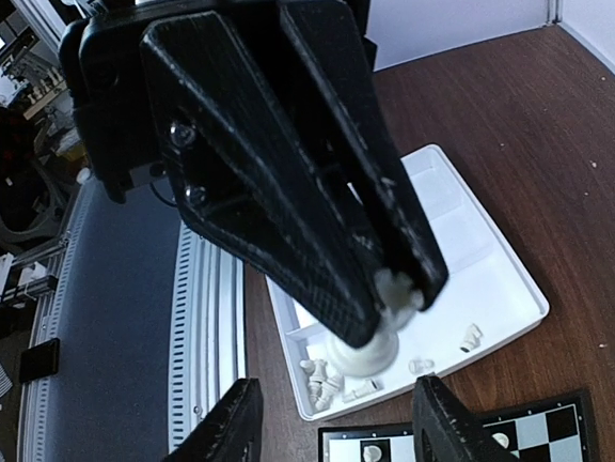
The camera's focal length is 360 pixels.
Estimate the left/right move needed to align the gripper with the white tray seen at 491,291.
178 millimeters right
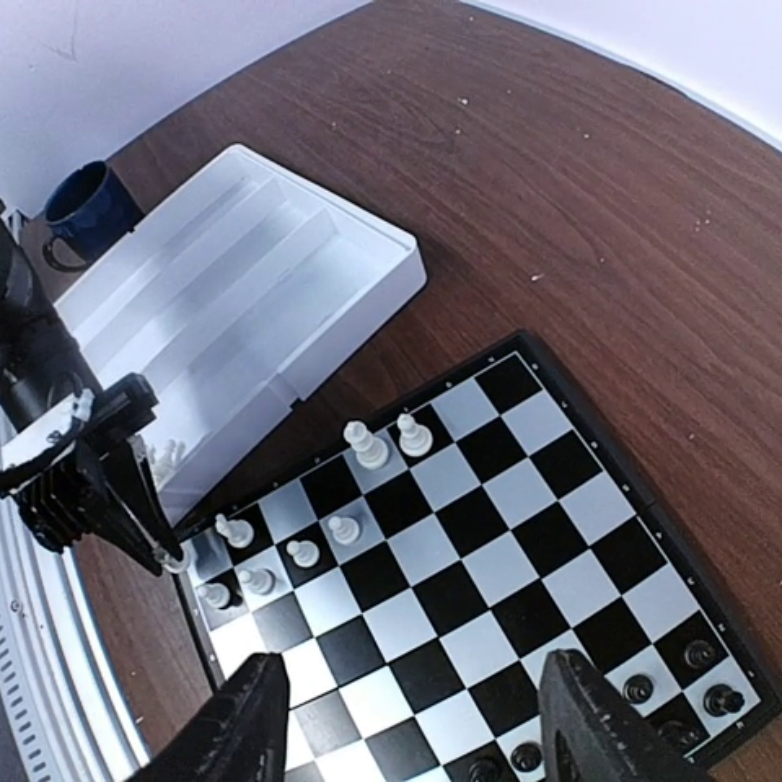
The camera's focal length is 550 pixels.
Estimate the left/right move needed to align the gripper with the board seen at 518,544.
59 millimeters right
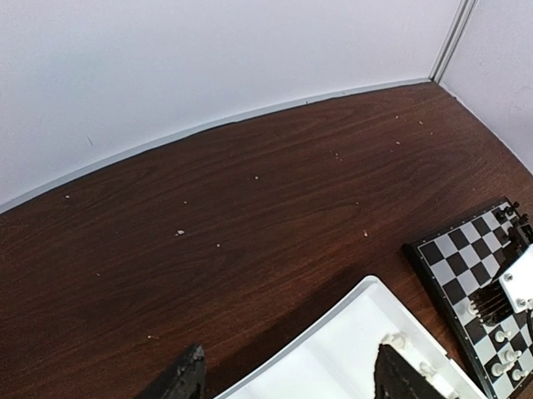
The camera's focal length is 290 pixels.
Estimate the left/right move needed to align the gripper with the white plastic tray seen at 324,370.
37 millimeters right
